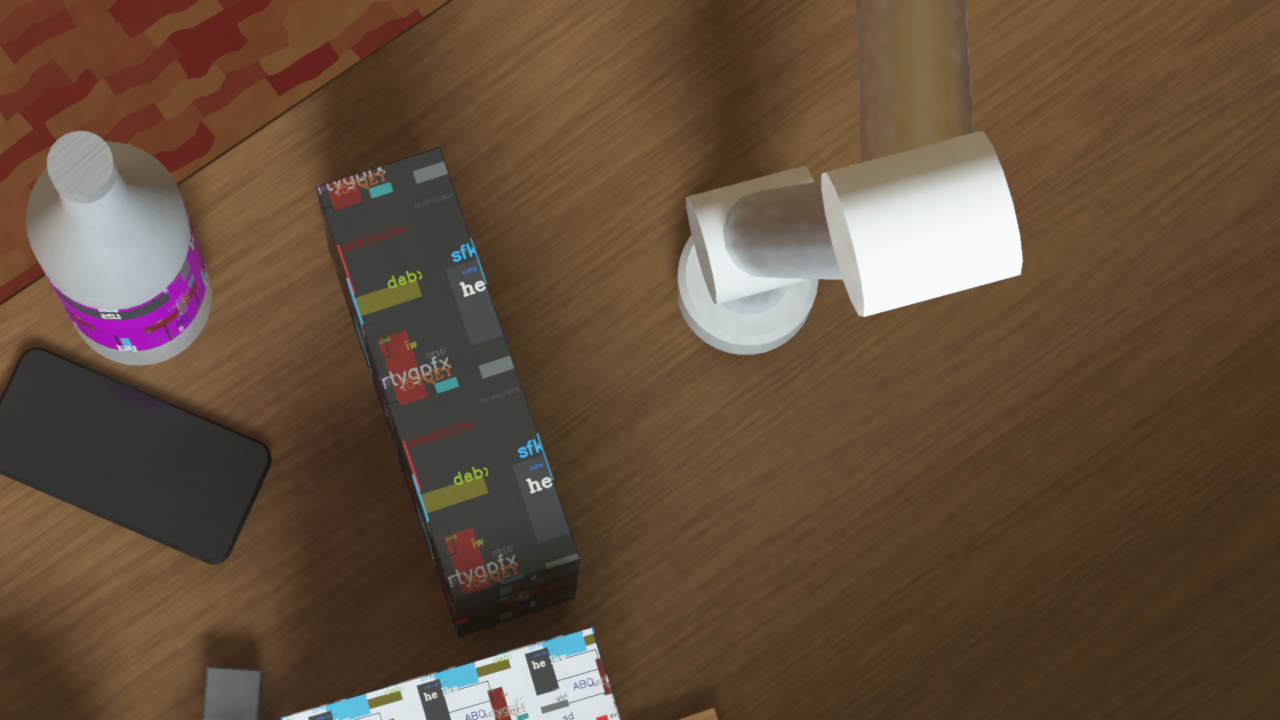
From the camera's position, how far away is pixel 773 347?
2.121 metres

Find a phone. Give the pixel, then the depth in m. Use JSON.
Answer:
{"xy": [128, 455], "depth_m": 2.101}

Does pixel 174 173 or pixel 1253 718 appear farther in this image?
pixel 174 173

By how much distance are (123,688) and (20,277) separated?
78.4cm

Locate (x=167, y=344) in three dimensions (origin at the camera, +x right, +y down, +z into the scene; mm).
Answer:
(-244, -8, 2085)

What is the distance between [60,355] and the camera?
211.1cm

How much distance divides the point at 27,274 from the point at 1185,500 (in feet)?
3.304

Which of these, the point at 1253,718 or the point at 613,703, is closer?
the point at 613,703

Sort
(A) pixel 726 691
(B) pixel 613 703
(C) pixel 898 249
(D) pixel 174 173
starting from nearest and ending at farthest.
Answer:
1. (C) pixel 898 249
2. (B) pixel 613 703
3. (A) pixel 726 691
4. (D) pixel 174 173

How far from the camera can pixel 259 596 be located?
6.883 ft

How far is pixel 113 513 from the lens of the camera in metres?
2.095

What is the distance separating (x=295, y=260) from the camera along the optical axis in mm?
2131

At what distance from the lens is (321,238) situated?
213.4cm

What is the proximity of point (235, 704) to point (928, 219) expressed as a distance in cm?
70.4

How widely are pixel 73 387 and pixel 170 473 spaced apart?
6.8 centimetres

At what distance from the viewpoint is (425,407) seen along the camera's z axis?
1.956 metres

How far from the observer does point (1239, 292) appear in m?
2.144

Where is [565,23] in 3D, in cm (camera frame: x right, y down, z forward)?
(-4.0, -18.0, 215.9)
